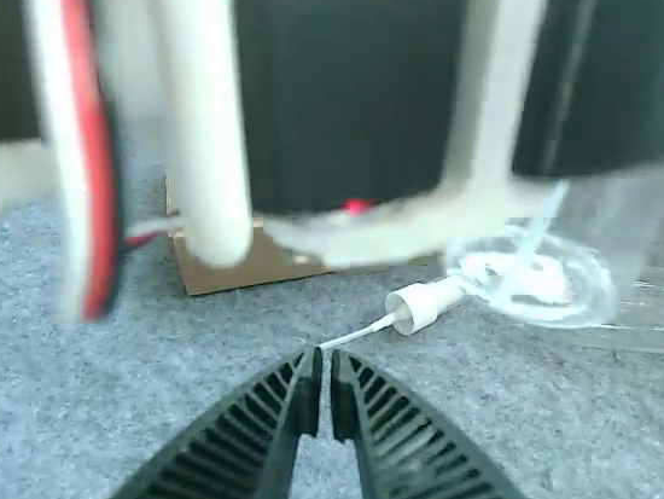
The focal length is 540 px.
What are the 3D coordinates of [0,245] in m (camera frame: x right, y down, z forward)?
(-0.196, -0.002, 0.335)

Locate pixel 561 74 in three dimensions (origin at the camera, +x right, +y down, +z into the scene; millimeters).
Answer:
(22, -17, 52)

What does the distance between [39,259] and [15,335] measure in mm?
62

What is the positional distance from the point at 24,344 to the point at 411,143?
0.271m

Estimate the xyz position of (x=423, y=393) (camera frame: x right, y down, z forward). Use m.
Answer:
(0.040, 0.064, 0.239)

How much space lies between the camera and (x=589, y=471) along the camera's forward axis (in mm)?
207

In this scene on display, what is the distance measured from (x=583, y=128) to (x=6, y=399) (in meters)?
0.266

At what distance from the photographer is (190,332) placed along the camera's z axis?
274 millimetres

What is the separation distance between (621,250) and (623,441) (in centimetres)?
13.7

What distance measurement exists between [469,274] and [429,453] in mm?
220

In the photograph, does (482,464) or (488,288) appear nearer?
(482,464)

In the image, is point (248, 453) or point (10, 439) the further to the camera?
point (10, 439)

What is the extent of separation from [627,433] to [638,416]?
0.011m

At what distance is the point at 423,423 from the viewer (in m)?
0.099

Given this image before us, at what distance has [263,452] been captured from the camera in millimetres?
94

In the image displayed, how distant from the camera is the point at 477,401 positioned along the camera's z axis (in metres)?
0.234

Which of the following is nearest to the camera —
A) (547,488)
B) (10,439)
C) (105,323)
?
(547,488)

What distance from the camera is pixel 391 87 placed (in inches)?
2.08

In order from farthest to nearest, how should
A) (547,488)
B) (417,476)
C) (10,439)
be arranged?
(10,439) > (547,488) > (417,476)

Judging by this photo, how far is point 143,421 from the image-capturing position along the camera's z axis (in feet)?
0.769

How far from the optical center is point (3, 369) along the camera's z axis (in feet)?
0.851

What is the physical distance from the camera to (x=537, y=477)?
206 millimetres
